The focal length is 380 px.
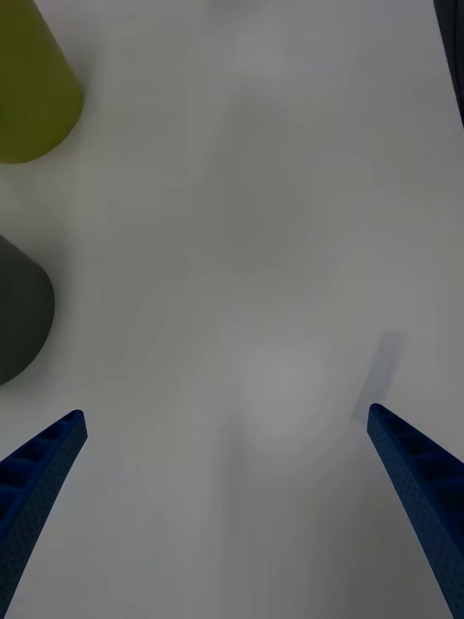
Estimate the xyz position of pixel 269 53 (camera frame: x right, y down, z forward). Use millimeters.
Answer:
(47, -316, 462)

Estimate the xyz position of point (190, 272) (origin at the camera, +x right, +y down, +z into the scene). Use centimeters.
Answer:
(-4.1, -4.1, 39.5)

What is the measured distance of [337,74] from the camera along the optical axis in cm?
43.2

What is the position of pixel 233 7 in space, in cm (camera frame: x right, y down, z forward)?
(0.4, -39.6, 49.0)

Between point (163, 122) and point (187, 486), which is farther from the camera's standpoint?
point (163, 122)

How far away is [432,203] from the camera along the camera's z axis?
0.364 metres

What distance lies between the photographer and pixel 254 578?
29.2cm

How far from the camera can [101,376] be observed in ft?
1.247

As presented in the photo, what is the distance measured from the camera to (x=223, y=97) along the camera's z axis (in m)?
0.457

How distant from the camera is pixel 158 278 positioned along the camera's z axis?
0.401m

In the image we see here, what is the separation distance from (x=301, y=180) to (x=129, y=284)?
21.4 centimetres

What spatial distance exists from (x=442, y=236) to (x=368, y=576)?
292mm

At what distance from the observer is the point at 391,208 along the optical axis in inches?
14.67

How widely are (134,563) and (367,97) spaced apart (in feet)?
1.688

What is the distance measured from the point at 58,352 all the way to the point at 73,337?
0.023 metres

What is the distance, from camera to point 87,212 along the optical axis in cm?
44.8

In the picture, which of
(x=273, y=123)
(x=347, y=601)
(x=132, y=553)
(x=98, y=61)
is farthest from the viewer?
(x=98, y=61)

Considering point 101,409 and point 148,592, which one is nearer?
point 148,592

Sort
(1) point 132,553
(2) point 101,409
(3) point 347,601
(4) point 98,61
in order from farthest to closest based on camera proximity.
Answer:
(4) point 98,61 → (2) point 101,409 → (1) point 132,553 → (3) point 347,601

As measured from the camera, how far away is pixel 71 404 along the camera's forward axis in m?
0.379

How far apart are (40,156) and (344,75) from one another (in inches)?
15.24

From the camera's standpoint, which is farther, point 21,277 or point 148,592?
point 21,277

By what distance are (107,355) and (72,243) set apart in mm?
146
